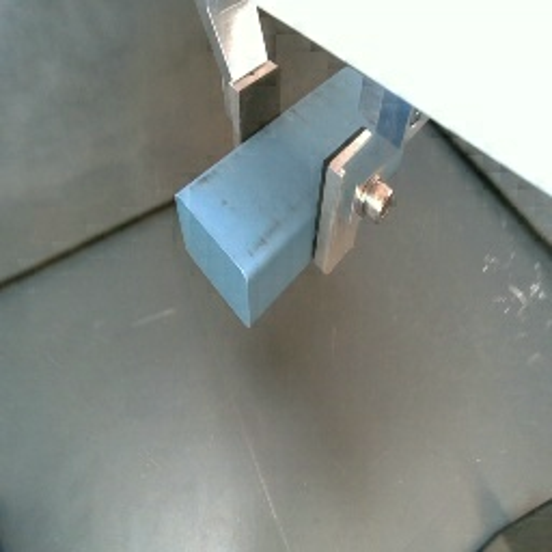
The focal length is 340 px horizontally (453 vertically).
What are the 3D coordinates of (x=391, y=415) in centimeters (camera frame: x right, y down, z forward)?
(7.5, 6.3, 20.8)

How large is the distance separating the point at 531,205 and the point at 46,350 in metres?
0.367

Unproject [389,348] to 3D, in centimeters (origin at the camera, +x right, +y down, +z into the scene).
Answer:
(8.0, 3.5, 22.6)

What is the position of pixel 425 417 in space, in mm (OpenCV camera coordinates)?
(96, 64, 207)

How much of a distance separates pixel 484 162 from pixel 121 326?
30.8 centimetres

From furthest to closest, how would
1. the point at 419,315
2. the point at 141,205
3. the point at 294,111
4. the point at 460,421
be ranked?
the point at 141,205, the point at 419,315, the point at 460,421, the point at 294,111

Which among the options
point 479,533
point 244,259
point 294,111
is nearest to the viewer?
point 244,259

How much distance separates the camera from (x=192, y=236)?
0.141 meters

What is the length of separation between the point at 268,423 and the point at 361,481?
59mm

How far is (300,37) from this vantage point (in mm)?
285

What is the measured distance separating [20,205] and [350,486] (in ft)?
0.852

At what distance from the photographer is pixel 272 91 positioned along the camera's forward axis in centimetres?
15.2

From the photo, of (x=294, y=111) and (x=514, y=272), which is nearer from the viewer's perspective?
(x=294, y=111)

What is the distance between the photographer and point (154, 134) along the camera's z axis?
0.259m

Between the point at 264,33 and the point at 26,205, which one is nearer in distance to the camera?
the point at 26,205

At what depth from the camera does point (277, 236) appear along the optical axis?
0.128m

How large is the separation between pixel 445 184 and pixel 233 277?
242 mm

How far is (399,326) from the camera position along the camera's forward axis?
0.766 feet

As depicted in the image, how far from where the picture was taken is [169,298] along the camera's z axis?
24.2cm

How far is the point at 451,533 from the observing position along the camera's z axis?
0.593 feet

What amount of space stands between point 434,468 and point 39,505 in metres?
0.224

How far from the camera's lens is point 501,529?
0.181 metres

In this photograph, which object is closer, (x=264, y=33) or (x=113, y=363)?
(x=113, y=363)
